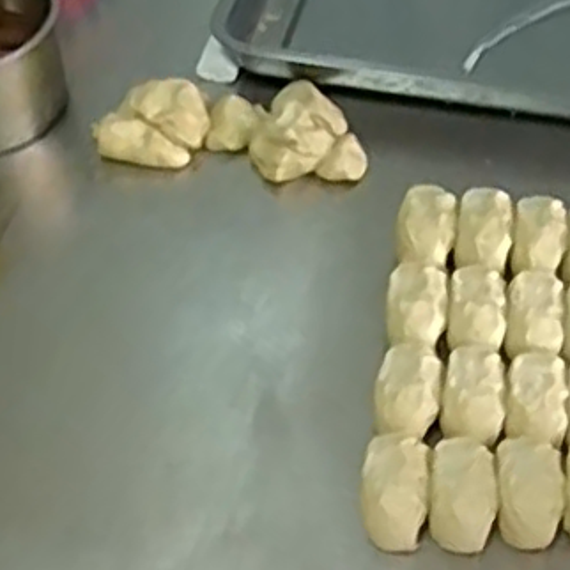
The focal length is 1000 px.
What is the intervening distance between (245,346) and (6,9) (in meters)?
0.395

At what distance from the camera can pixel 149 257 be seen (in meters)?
0.816

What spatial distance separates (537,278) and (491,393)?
4.42 inches

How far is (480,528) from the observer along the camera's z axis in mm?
588

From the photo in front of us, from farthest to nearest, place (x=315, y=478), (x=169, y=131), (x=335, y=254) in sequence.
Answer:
1. (x=169, y=131)
2. (x=335, y=254)
3. (x=315, y=478)

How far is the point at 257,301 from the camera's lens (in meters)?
0.765

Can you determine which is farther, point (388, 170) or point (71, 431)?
point (388, 170)

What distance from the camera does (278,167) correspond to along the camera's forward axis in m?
0.842

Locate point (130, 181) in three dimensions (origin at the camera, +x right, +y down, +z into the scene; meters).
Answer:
(-0.130, -0.086, 0.885)

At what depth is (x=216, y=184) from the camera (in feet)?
2.848

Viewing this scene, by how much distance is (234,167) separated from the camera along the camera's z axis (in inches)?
34.48

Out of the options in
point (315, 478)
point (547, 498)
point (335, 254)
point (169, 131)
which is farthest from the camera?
point (169, 131)

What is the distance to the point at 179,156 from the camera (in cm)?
87.2

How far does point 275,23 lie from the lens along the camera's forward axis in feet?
3.329

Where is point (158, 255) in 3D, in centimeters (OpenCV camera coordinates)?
(-9.9, -2.2, 81.5)

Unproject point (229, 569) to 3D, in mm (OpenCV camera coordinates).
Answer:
(-35, 173, 606)

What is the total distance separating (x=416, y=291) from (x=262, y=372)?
0.123 m

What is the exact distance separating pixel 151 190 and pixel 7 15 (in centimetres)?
20.3

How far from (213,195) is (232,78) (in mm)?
146

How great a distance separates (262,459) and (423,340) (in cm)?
13.7

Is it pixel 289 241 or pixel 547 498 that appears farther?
pixel 289 241

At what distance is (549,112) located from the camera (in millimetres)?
874

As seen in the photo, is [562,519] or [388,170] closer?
[562,519]
